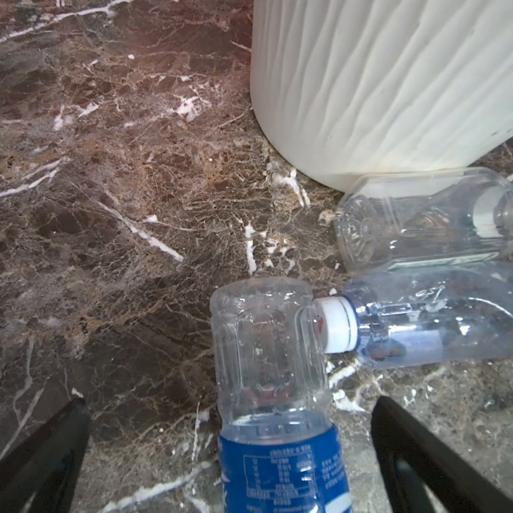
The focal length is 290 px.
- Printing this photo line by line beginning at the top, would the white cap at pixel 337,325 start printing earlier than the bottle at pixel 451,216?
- No.
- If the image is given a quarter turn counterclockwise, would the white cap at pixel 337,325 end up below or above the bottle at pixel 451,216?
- Below.
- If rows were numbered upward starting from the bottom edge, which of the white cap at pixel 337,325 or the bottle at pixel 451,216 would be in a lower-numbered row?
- The white cap.
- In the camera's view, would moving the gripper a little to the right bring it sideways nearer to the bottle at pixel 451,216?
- Yes.
